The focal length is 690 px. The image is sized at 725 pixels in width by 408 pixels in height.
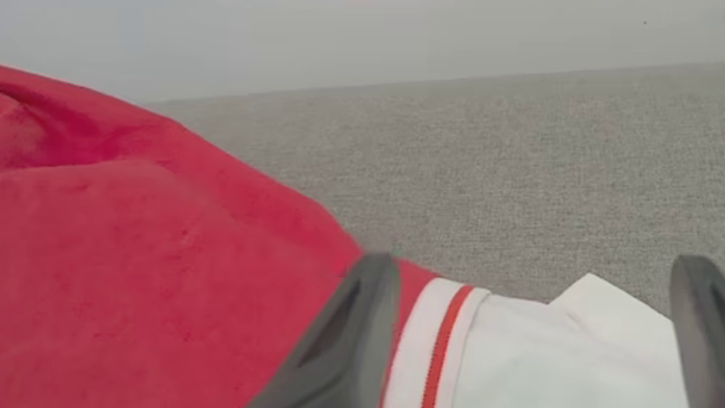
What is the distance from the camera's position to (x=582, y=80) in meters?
0.368

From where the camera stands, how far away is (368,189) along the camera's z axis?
323 millimetres

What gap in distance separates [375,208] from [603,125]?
11.8cm

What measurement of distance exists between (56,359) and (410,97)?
227mm

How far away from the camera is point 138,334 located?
22.5 cm

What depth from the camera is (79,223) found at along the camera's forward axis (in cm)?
25.1

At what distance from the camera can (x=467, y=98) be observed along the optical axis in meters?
0.377

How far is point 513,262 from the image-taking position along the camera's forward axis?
0.263m

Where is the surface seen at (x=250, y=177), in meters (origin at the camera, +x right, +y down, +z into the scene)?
(-0.039, -0.010, 0.271)

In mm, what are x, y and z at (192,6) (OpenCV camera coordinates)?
(-131, -158, 586)

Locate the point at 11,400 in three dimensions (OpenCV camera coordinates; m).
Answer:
(-0.094, 0.053, 0.219)

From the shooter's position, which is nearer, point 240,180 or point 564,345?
point 564,345

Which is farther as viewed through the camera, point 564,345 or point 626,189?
point 626,189

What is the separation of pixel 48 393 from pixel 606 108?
10.19 inches

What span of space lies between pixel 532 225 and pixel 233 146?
0.176 metres

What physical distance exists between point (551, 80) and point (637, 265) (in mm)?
161

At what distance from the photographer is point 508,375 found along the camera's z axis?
179mm

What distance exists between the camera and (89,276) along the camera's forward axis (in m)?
0.239

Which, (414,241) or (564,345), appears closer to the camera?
(564,345)

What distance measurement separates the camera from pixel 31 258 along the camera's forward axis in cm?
24.6
